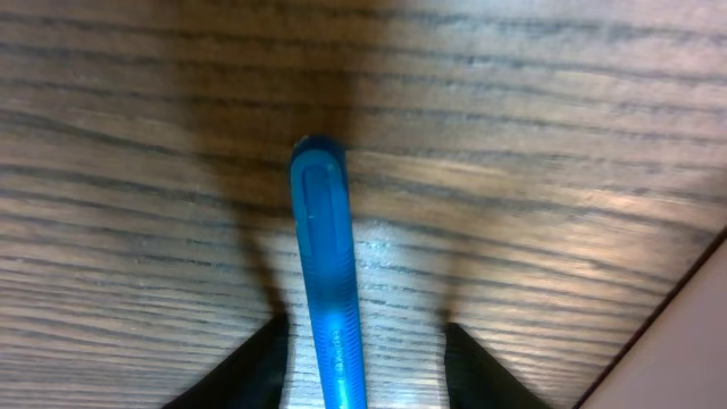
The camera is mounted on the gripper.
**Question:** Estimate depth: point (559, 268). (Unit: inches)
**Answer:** About 3.6 inches.

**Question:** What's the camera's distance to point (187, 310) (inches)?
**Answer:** About 3.6 inches.

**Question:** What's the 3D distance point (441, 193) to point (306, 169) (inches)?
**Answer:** About 1.2 inches.

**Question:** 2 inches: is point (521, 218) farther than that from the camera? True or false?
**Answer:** True.

